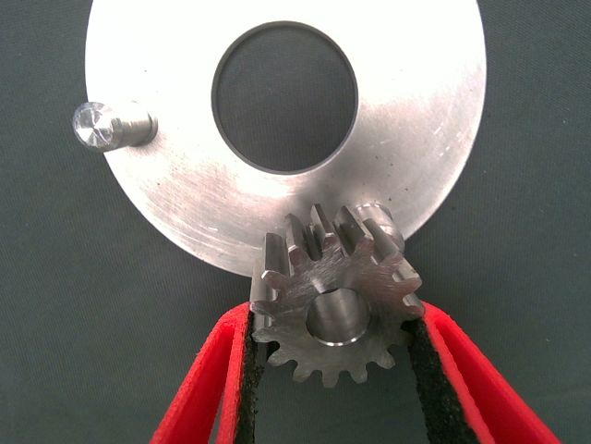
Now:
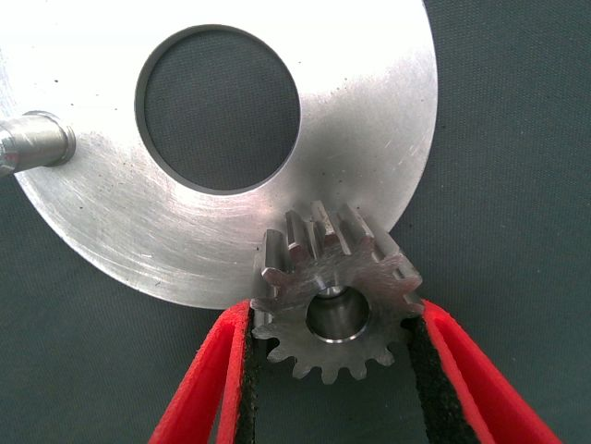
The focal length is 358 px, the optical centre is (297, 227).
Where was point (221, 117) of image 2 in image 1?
[285, 104]
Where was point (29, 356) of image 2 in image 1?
[102, 318]
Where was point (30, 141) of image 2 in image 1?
[130, 123]
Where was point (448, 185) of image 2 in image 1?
[490, 170]
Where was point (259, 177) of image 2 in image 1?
[316, 158]
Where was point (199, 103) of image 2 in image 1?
[266, 91]
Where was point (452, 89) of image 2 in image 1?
[498, 80]
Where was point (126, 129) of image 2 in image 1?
[202, 113]
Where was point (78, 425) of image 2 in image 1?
[140, 383]
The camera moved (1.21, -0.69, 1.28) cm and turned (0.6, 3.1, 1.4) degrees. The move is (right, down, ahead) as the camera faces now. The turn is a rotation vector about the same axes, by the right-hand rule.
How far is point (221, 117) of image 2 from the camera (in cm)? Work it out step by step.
Match in image 1: (285, 104)
Lens distortion: small
Without the rotation = (285, 104) rotated by (-0.6, -3.1, -1.4) degrees = (263, 108)
Parallax in x = 263 - 221 = 42 px
Pixels from centre = 263 - 297 = -34 px
Depth = (focal length × move right - pixels from centre × move ahead) / parallax = (358 × 1.21 - (-34) × 1.28) / 42 = (433.18 - (-43.52)) / 42 = 476.7 / 42 = 11.3 cm
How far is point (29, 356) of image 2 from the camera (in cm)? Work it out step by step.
Match in image 1: (102, 318)
Lens distortion: small
Without the rotation = (102, 318) rotated by (-0.6, -3.1, -1.4) degrees = (78, 330)
Parallax in x = 78 - 29 = 49 px
Pixels from centre = 78 - 297 = -219 px
Depth = (focal length × move right - pixels from centre × move ahead) / parallax = (358 × 1.21 - (-219) × 1.28) / 49 = (433.18 - (-280.32)) / 49 = 713.5 / 49 = 14.6 cm
